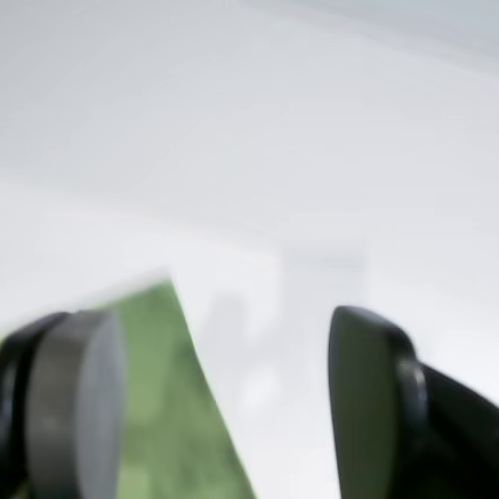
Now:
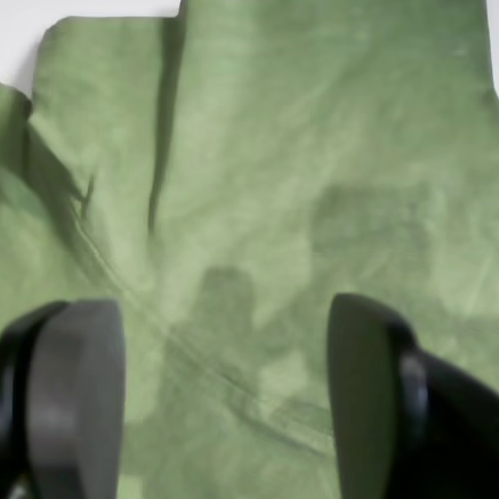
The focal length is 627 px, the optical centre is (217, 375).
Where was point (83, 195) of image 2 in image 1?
out of view
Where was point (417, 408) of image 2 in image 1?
on the gripper
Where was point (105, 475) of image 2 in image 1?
on the gripper
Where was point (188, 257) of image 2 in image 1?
out of view
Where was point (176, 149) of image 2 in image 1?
out of view
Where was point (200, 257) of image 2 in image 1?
out of view
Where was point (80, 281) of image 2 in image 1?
out of view
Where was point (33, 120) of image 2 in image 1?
out of view
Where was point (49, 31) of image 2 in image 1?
out of view
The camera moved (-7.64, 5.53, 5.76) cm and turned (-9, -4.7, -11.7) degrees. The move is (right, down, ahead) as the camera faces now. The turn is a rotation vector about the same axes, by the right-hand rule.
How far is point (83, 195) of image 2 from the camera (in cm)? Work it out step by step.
Match in image 1: out of view, so can't triangulate
Estimated depth ≈ 20.9 cm
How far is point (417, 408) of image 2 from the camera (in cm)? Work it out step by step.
Match in image 1: it moves with the camera, so can't triangulate
Estimated depth ≈ 8.5 cm
